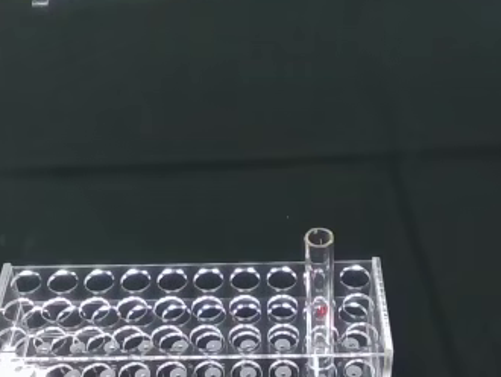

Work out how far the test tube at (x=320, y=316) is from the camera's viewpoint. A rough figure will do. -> approx. 549 mm
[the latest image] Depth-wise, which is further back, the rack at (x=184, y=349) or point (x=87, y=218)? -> point (x=87, y=218)
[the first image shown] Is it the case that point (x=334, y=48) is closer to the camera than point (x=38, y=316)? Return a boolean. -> false
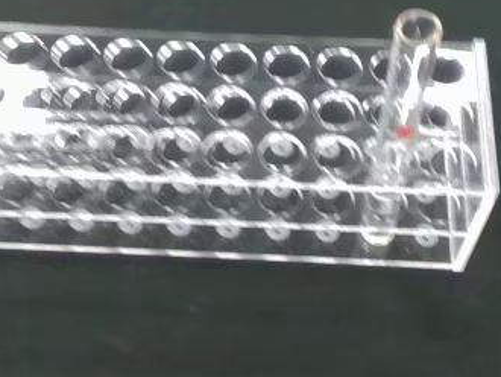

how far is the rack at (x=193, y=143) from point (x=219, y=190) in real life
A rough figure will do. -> approx. 25 mm
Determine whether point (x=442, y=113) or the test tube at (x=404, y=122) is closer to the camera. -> the test tube at (x=404, y=122)
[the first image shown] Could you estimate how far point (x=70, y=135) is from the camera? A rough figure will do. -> approx. 837 mm
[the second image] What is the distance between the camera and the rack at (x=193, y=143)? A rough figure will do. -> approx. 428 mm
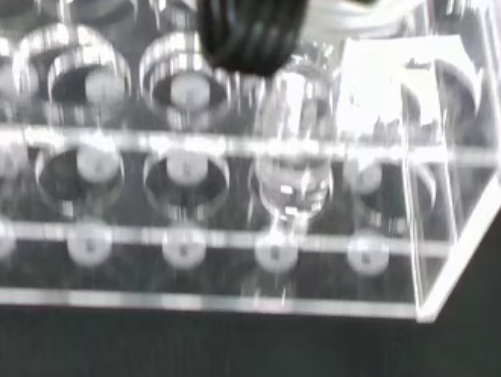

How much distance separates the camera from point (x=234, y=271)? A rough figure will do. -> approx. 238 mm
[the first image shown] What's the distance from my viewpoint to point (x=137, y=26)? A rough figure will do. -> approx. 985 mm
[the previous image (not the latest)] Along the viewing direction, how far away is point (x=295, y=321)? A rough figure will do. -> approx. 422 mm
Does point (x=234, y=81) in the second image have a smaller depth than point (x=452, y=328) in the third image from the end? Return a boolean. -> true
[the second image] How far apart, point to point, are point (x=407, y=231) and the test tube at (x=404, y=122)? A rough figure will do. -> approx. 68 mm
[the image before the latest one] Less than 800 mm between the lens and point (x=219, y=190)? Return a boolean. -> true
